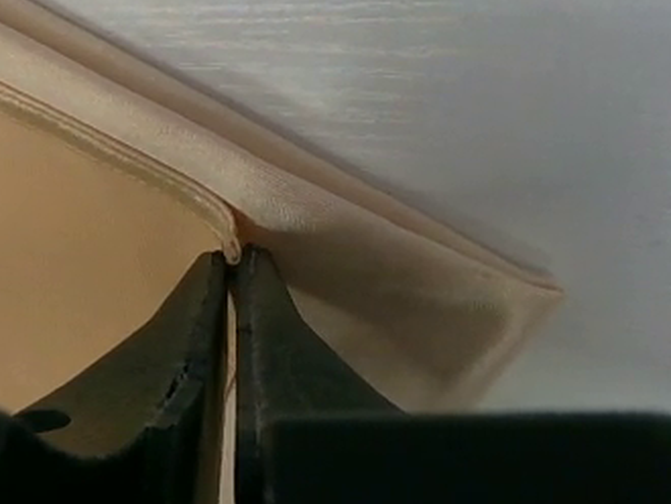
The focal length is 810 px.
Estimate the distance between the camera and the spot at (x=519, y=208). Report lengths in cm. Leave out the unit.
Answer:
13.8
How far from the spot at (x=519, y=208) is the spot at (x=261, y=216)? Report lengths in cm. Leave out the unit.
Answer:
4.6
How far off is the spot at (x=261, y=216) from whoever took this picture? Report lengths in cm. Leave out the unit.
Answer:
14.8
Work out whether the spot at (x=598, y=474) or the spot at (x=171, y=216) is the more distant one.
Answer:
spot at (x=171, y=216)
what is distance of the spot at (x=114, y=289) to the camera
Report lengths in cm. Leave out the unit.
Answer:
17.0
